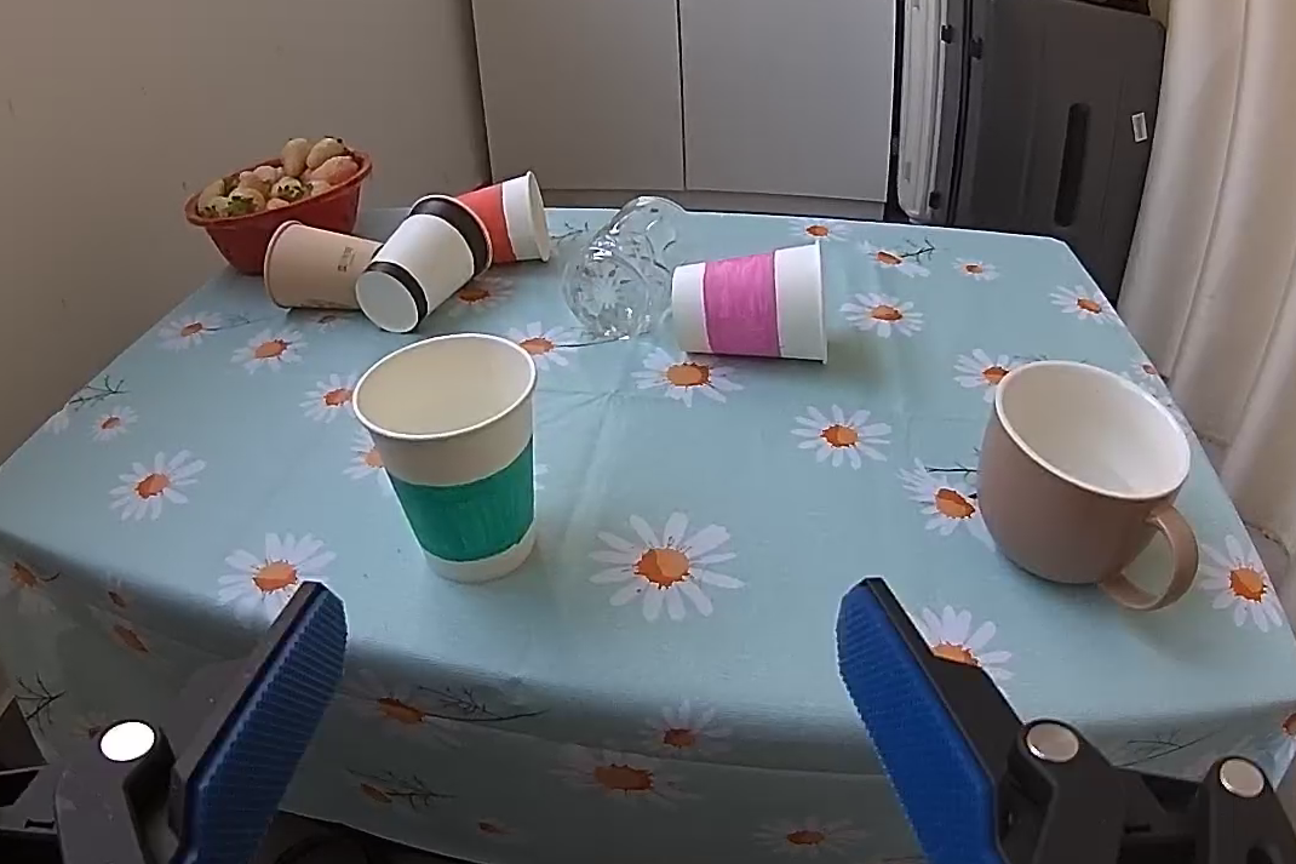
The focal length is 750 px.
- Jaw opening for the green-banded paper cup near (443, 401) in inches? Digits only.
= 2.4
- Report the longest visible dimension of the green-banded paper cup near (443, 401). I need it in inches. Digits only.
= 4.1
- What's the range from the camera to the green-banded paper cup near (443, 401) in inches? Digits only.
= 12.4
- Work out how far the green-banded paper cup near (443, 401) is from the tan cup near (1055, 412). I need it in inches. Digits only.
= 11.3
